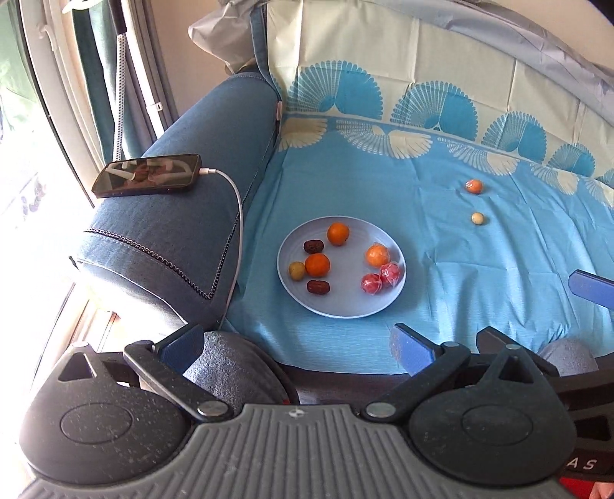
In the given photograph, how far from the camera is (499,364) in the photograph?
71 mm

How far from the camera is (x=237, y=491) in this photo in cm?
3.6

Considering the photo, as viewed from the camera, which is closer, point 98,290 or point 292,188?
point 98,290

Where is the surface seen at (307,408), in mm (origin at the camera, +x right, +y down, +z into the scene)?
(2, 36, 61)

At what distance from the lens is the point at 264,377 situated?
0.321m

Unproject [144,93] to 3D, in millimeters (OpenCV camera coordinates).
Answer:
(-470, -496, 669)

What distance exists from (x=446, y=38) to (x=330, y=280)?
72.3 centimetres

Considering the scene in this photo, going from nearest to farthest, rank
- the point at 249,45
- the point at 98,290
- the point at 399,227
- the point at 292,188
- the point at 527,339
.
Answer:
the point at 98,290 < the point at 527,339 < the point at 399,227 < the point at 292,188 < the point at 249,45

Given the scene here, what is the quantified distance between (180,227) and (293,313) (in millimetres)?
194

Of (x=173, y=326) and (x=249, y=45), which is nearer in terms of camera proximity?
(x=173, y=326)

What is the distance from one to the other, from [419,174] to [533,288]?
0.369m

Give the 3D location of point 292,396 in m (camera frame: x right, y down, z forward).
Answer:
(-0.009, 0.194, 0.364)

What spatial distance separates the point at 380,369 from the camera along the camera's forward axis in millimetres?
357

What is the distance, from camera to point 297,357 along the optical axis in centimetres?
36.8

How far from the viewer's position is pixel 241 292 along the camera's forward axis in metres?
0.405

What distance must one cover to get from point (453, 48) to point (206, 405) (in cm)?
89.2

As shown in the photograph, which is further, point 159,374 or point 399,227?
point 399,227

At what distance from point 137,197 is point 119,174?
0.224 feet

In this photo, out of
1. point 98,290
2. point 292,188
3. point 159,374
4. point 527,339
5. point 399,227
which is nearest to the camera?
point 159,374

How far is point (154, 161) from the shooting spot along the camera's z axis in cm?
37.1

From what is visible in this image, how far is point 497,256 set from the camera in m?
0.458

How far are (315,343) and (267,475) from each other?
1.151 feet

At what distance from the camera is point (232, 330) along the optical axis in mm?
392
